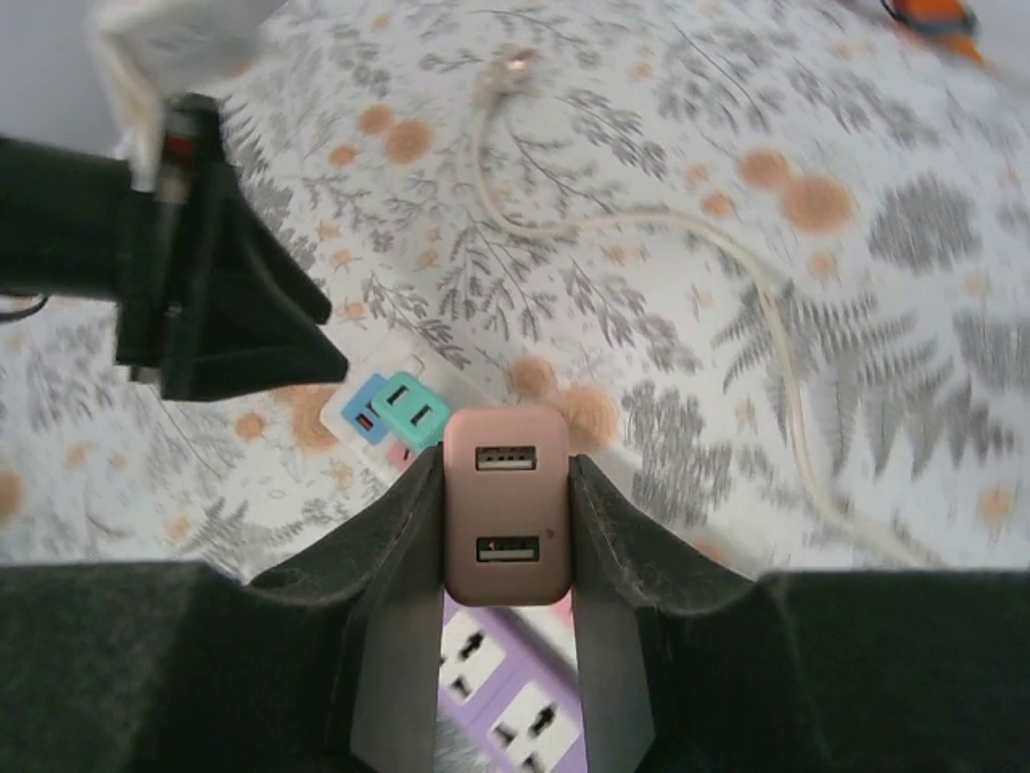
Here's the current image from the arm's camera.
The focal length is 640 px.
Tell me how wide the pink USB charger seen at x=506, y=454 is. 20 mm.
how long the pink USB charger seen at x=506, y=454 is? 38 mm.
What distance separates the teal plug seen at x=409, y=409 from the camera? 320 mm.
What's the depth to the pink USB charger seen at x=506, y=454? 126 mm.
